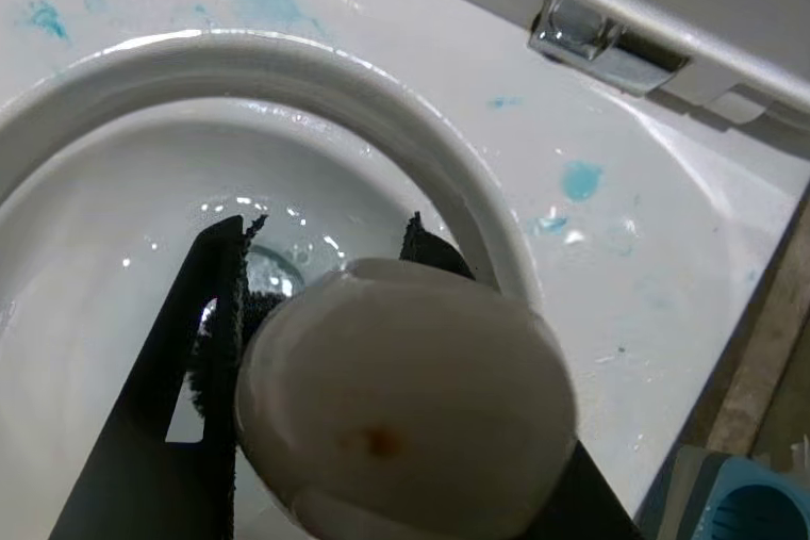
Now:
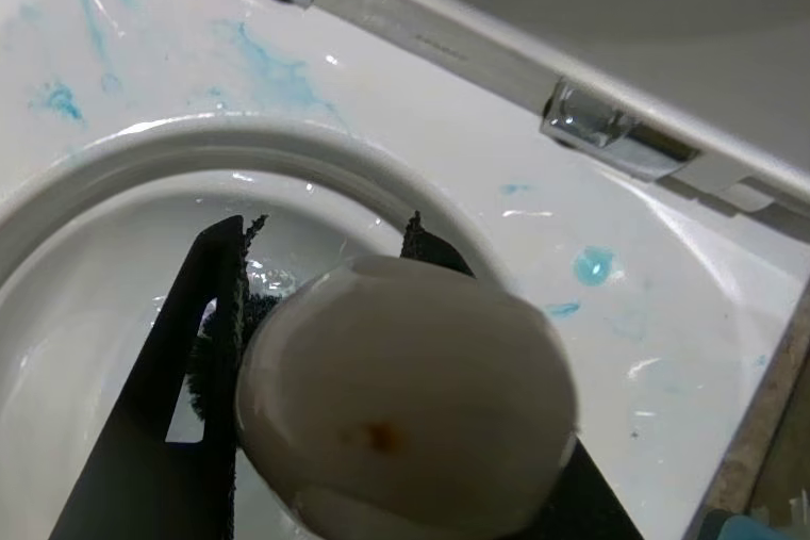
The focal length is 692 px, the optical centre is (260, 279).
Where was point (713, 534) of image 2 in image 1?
[712, 475]
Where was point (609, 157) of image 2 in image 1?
[597, 70]
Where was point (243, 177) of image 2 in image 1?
[232, 104]
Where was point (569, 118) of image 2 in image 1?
[558, 31]
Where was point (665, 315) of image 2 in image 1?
[654, 231]
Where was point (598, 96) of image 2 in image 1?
[586, 3]
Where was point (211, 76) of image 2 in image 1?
out of view
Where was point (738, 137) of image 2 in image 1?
[726, 41]
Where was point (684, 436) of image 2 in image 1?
[672, 351]
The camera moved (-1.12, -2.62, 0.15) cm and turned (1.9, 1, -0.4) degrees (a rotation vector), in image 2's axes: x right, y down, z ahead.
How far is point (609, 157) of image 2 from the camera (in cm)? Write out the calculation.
Match in image 1: (597, 70)
Lens distortion: small
With the camera's turn undone = (597, 70) rotated by (-1.9, -1, 0.4) degrees = (580, 99)
Disparity in y = 99 − 157 = -58 px
Pixels from centre = 99 − 279 = -180 px
Depth = (focal length × move down − pixels from centre × move ahead) / disparity = (692 × (-2.62) − (-180) × 0.15) / (-58) = (-1813.04 − (-27)) / (-58) = -1786.04 / (-58) = 30.8 cm
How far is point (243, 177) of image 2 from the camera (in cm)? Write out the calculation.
Match in image 1: (232, 104)
Lens distortion: small
With the camera's turn undone = (232, 104) rotated by (-1.9, -1, 0.4) degrees = (221, 128)
Disparity in y = 128 − 177 = -49 px
Pixels from centre = 128 − 279 = -151 px
Depth = (focal length × move down − pixels from centre × move ahead) / disparity = (692 × (-2.62) − (-151) × 0.15) / (-49) = (-1813.04 − (-22.65)) / (-49) = -1790.39 / (-49) = 36.5 cm
